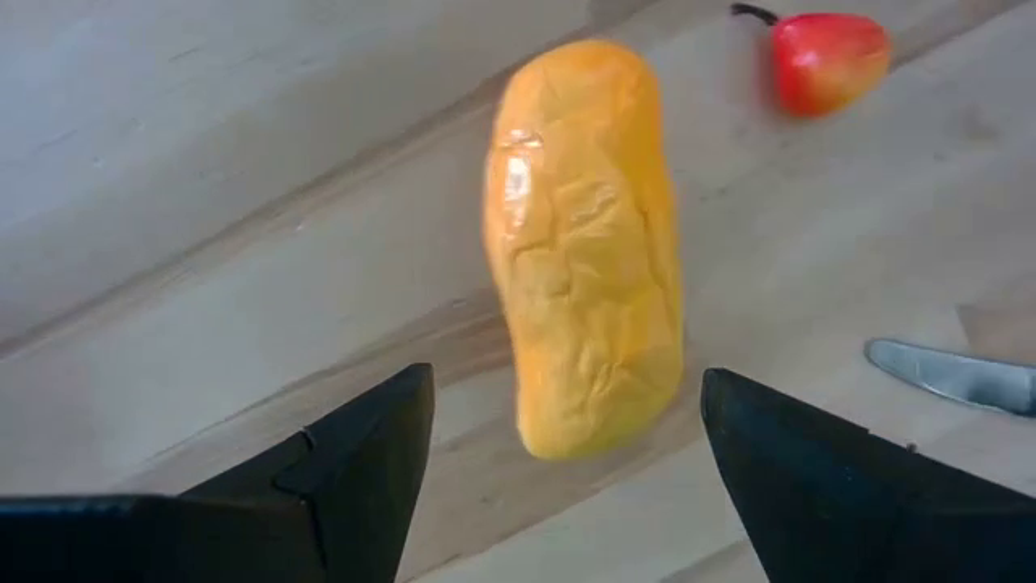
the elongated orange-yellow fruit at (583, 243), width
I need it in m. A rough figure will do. 0.05 m
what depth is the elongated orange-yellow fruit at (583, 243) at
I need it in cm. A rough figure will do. 13 cm
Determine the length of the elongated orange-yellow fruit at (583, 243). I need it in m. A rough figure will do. 0.11 m
